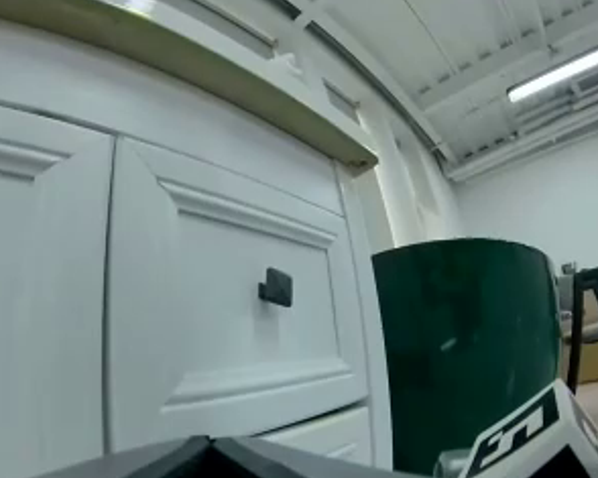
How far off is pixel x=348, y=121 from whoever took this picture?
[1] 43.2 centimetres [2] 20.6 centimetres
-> 1
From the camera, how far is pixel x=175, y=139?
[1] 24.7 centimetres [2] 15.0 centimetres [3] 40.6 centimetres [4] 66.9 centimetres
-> 1
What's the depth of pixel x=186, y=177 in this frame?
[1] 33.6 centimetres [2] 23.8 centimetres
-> 2
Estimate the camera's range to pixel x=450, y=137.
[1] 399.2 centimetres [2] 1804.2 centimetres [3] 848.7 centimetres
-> 1
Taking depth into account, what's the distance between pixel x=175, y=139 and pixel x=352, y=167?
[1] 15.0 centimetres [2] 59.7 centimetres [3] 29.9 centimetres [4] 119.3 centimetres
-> 3
